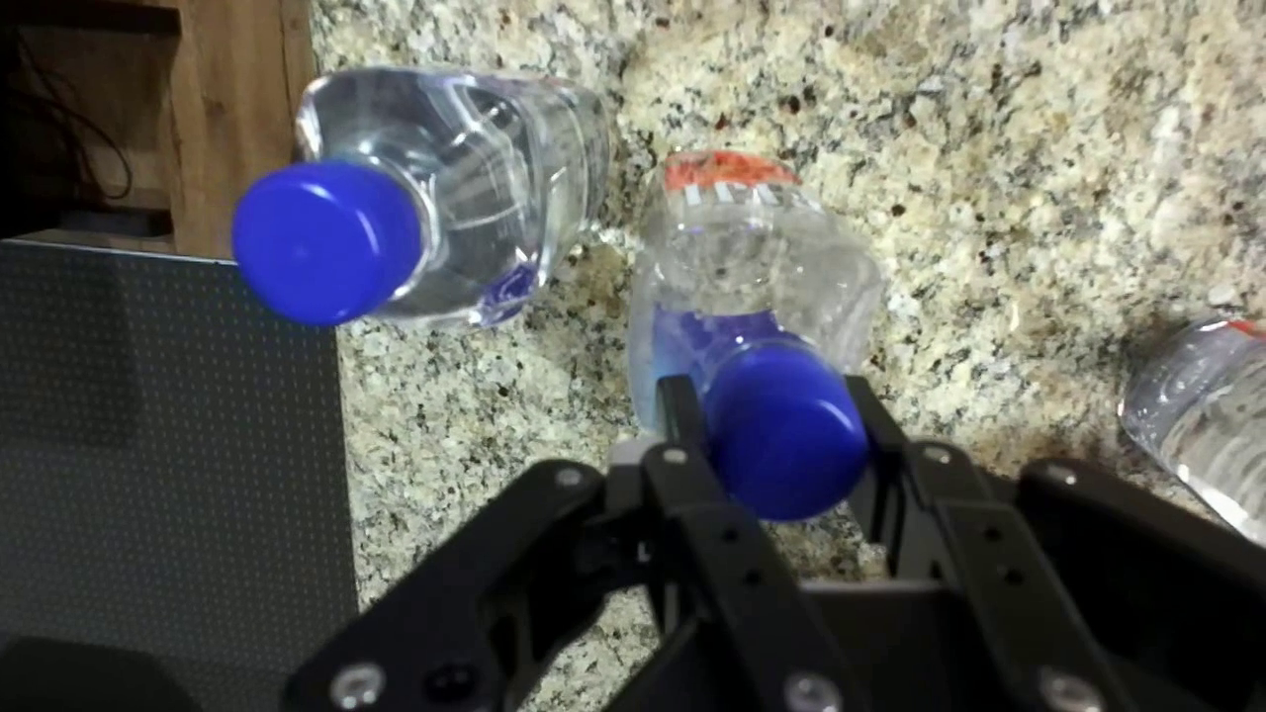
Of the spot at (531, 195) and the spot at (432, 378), the spot at (432, 378) is lower.
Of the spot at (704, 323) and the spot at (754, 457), the spot at (704, 323) is lower.
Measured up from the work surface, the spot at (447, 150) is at one hundred forty-seven millimetres.
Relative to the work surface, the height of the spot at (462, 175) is one hundred forty-seven millimetres.
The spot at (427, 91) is one hundred thirty-eight millimetres above the work surface.
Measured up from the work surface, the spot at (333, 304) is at one hundred eighty-one millimetres.
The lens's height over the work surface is three hundred five millimetres.
